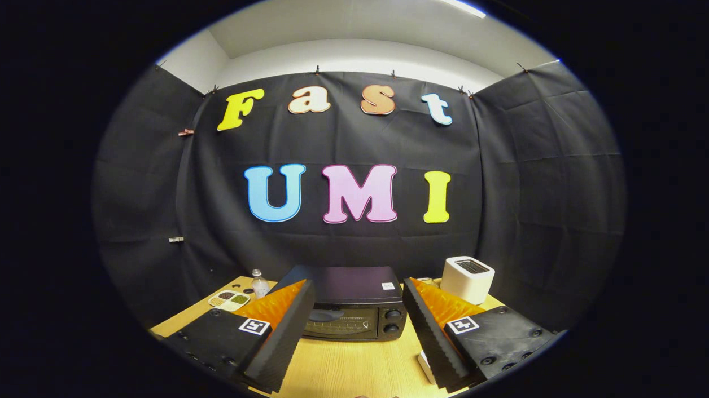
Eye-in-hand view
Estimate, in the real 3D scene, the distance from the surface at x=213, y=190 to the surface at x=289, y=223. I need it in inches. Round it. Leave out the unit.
19
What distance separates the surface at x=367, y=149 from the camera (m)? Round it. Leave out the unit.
0.91
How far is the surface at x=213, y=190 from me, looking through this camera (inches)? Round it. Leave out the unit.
31
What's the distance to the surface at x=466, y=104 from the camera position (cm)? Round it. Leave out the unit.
97
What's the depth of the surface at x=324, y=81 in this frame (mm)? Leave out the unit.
899
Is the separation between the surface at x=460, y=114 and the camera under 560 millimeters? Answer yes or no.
no
